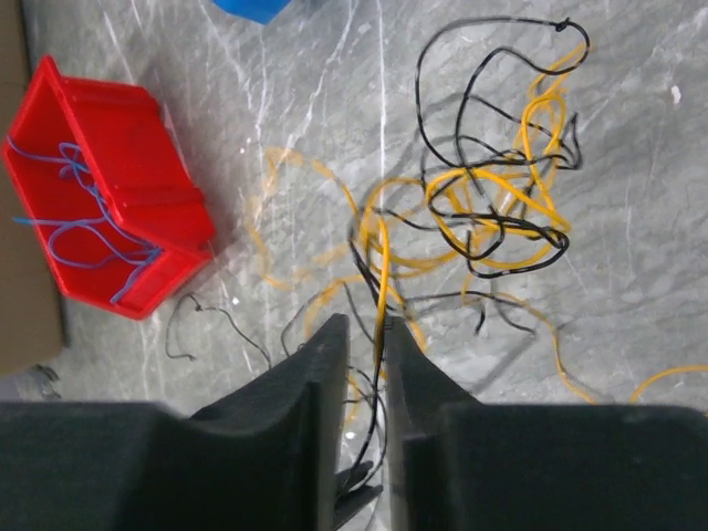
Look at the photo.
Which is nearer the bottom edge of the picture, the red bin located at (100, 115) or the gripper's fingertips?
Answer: The gripper's fingertips are closer to the bottom edge than the red bin located at (100, 115).
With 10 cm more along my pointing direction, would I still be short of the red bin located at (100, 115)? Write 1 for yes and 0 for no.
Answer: 1
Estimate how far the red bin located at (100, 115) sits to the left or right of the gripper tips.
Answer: Roughly 0.206 m to the left.
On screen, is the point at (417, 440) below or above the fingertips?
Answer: The point at (417, 440) appears below the fingertips in the camera image.
